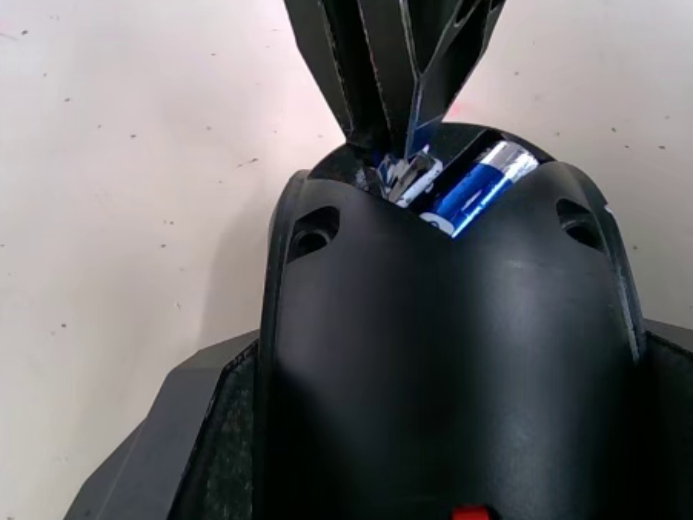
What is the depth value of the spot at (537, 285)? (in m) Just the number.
0.085

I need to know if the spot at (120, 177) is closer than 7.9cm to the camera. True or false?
false

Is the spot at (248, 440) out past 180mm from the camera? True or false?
false

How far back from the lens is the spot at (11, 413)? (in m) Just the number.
0.110

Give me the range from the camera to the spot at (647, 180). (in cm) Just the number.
12.7

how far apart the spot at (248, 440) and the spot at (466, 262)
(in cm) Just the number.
3.9

